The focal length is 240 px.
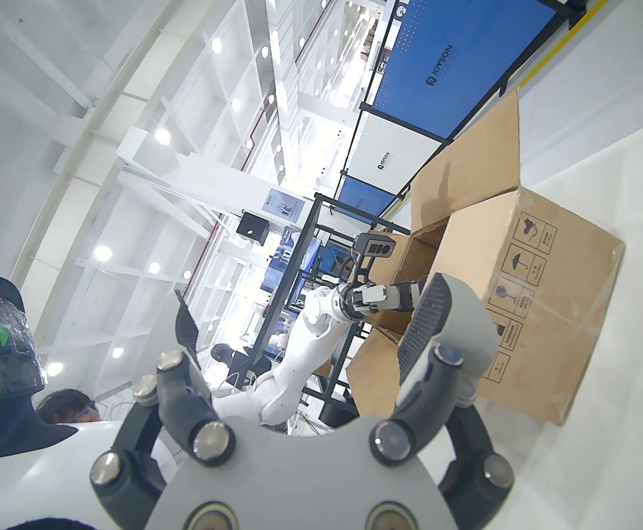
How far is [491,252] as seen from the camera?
0.857 feet

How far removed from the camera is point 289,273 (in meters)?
1.009

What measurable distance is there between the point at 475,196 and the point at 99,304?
4.958 m

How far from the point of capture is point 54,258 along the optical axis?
2724 mm

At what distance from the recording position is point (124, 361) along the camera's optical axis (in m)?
4.423

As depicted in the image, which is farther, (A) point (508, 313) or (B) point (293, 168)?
(B) point (293, 168)

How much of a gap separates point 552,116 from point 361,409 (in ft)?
6.306

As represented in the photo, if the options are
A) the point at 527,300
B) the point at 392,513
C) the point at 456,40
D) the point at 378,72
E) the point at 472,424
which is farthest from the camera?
the point at 378,72

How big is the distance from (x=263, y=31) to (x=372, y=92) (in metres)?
3.400

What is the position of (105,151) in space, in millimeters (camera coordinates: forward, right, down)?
(2885, -2663, -1519)

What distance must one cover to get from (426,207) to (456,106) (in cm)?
254.3

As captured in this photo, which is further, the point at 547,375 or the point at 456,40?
the point at 456,40

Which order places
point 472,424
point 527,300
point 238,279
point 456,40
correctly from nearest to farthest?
point 472,424 < point 527,300 < point 456,40 < point 238,279

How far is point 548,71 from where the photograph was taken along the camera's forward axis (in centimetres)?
138.0

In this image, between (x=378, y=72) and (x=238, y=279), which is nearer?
(x=378, y=72)

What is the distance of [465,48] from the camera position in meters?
1.722

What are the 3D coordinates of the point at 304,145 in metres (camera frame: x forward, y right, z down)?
(6.042, -0.280, -3.149)

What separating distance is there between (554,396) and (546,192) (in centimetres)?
34.2

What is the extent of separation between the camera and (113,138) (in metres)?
2.896

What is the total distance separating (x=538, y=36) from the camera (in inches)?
56.94

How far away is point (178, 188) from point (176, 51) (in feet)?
6.289

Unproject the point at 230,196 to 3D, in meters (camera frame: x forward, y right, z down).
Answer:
(4.089, -1.445, -1.227)

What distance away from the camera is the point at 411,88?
2191mm
